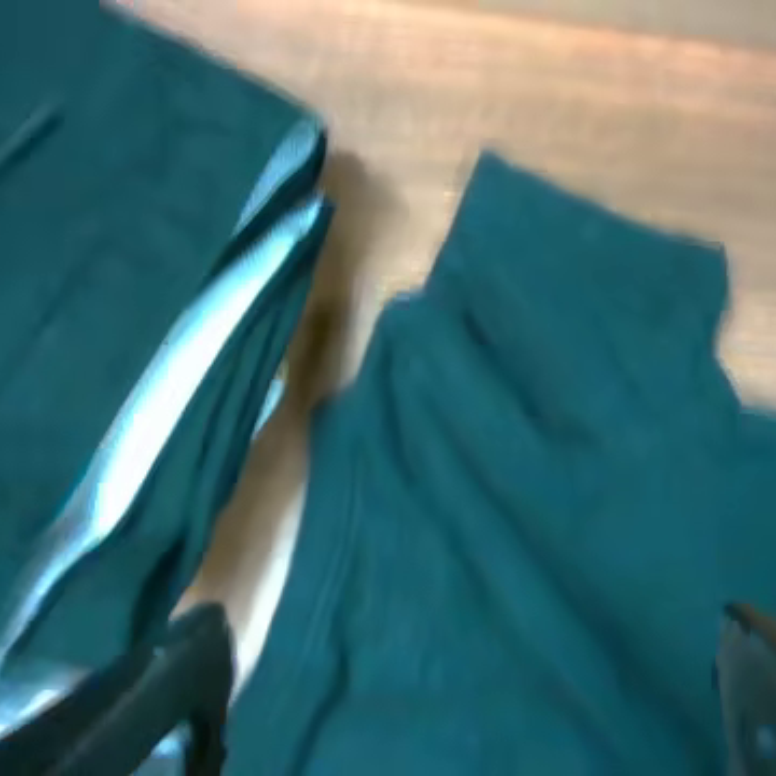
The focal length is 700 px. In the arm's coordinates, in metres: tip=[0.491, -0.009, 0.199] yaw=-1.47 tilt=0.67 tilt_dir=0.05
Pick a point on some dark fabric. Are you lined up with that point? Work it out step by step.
Dark fabric: pixel (561, 499)
Going straight down, the gripper lands at: (456, 572)
Error right in the picture ~ 0.046 m
Error up in the picture ~ 0.031 m
Picture right, in the arm's axes = (cos(yaw), sin(yaw)) = (cos(-1.47), sin(-1.47)) = (0.101, -0.995)
Picture up, in the arm's axes = (-sin(yaw), cos(yaw)) = (0.995, 0.101)
Move = error right * picture right + error up * picture up = 0.046 * (0.101, -0.995) + 0.031 * (0.995, 0.101) = (0.035, -0.043) m
New position = tip + move = (0.491, -0.009) + (0.035, -0.043) = (0.526, -0.052) m
Distance to move = sqrt(0.035**2 + (-0.043)**2) = 0.055 m
Lined up (within 0.02 m)? 0.055 >= 0.02, so no
